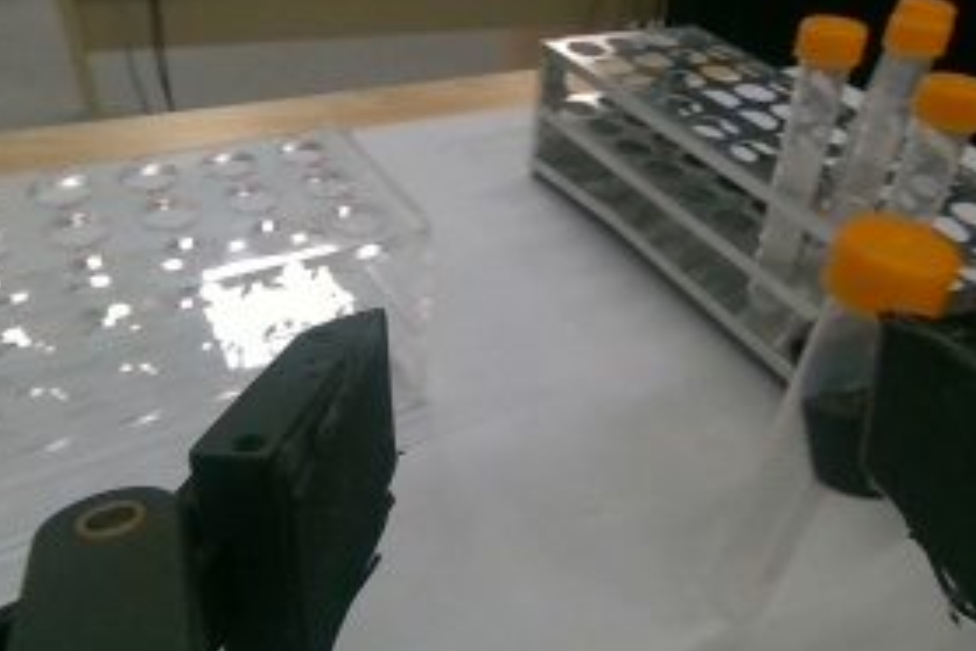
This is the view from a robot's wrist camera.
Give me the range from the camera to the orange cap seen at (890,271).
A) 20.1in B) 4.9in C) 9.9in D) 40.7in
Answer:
B
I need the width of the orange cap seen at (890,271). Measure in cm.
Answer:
2.0cm
